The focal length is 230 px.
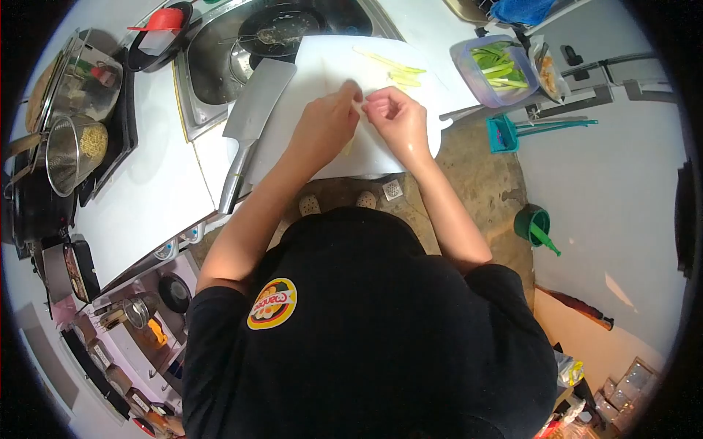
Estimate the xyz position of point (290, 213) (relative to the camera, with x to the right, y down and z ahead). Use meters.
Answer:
(-0.329, -0.037, 1.249)

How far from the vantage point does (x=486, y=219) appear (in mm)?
1383

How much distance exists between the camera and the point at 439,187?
289 mm

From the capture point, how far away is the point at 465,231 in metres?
0.30

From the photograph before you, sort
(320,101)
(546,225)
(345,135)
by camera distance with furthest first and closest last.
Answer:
(546,225)
(345,135)
(320,101)

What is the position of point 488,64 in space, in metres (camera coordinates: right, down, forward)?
(0.301, -0.337, 0.328)

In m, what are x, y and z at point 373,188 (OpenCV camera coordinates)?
(0.142, -0.181, 1.288)

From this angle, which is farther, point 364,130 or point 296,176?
point 364,130

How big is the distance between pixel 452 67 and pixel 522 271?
1864mm

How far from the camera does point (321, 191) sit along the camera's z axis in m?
1.28

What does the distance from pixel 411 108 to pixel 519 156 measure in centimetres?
161.1

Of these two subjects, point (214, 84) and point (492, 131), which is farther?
point (492, 131)

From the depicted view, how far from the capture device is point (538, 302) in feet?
4.82

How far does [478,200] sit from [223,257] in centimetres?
152.6

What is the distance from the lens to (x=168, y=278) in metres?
1.13

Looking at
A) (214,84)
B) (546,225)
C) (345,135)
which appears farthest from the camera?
(546,225)

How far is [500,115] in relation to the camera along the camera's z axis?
116.3 cm

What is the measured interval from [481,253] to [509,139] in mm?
1433

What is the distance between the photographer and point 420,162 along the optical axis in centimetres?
28.1

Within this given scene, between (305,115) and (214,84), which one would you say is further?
(214,84)

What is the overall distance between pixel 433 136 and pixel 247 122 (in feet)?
1.06

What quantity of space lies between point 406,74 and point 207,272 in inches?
17.72

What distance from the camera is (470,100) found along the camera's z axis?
14.43 inches
